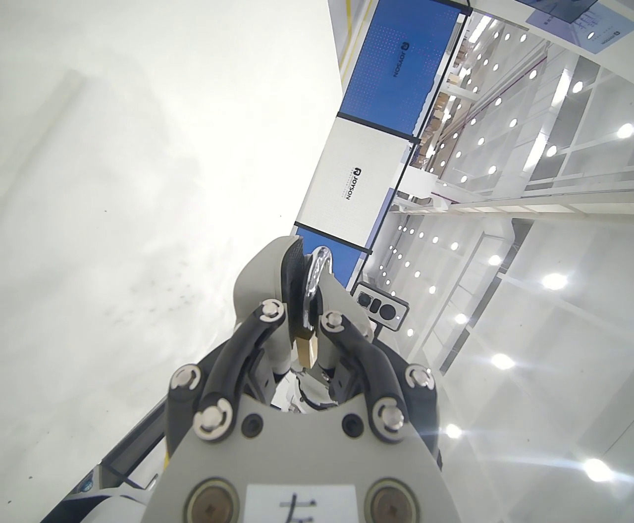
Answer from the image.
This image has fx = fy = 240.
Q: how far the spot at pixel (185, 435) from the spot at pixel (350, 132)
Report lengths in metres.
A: around 3.17 m
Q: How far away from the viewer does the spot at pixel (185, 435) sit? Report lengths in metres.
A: around 0.06 m
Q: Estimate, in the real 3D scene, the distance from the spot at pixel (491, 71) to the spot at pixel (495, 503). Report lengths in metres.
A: around 8.67 m
